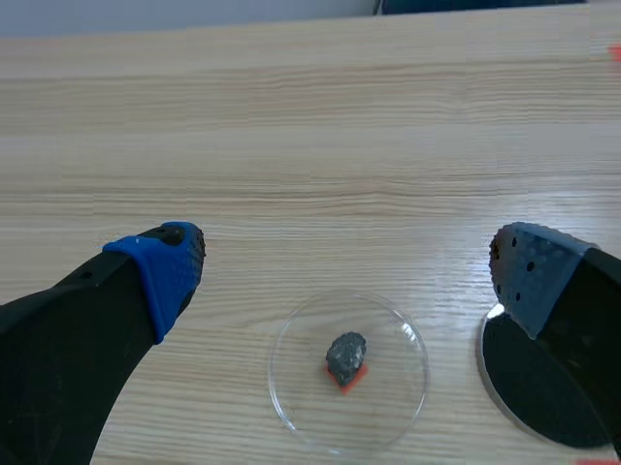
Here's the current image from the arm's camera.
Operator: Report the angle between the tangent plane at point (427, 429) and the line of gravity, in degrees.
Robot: 90
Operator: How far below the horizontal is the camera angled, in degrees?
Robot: 60
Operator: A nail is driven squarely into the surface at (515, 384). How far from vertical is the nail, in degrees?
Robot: 1
